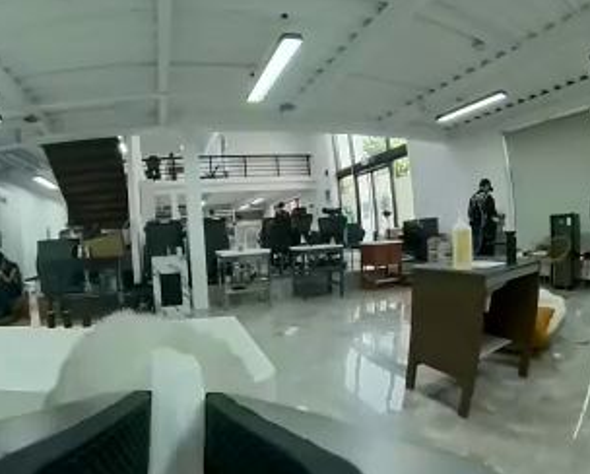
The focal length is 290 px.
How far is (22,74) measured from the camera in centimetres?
196.6

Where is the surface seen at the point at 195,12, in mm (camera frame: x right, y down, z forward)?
(-691, -1922, 2082)

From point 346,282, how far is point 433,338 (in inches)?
138.25

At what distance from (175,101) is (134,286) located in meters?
2.716

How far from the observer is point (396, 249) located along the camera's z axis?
17.293 feet

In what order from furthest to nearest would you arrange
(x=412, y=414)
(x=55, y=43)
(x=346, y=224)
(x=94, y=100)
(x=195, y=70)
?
(x=346, y=224) → (x=195, y=70) → (x=94, y=100) → (x=55, y=43) → (x=412, y=414)

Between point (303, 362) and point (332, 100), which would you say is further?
point (332, 100)

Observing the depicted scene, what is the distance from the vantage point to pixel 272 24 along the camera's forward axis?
247.2 centimetres

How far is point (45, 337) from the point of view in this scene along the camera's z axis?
3.304 ft

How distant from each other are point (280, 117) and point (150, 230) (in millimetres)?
2710

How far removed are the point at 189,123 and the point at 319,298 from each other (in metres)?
3.257

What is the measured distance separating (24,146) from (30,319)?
8.670ft

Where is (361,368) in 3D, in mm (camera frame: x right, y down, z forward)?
(533, 947, 2173)

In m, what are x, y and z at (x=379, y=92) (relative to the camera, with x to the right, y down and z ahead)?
(1.312, -2.062, 4.298)

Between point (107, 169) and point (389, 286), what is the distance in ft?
17.381

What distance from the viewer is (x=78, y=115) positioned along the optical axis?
315.7cm

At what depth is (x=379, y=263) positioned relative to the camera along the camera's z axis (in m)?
5.178

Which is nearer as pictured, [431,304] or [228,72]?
[431,304]

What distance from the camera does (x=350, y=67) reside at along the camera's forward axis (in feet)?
10.208

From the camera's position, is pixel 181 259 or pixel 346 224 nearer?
pixel 181 259

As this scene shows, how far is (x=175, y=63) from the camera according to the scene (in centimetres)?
275.0

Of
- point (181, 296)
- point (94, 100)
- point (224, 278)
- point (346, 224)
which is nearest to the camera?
point (94, 100)

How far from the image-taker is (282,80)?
359.8 cm
